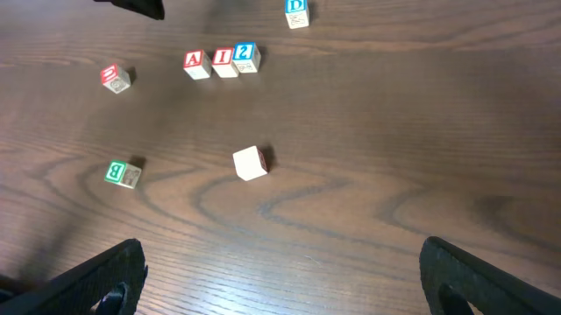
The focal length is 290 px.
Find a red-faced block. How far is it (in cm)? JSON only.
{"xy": [115, 77], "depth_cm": 45.3}
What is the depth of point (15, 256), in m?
0.425
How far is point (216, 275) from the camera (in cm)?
33.6
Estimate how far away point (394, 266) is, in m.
0.290
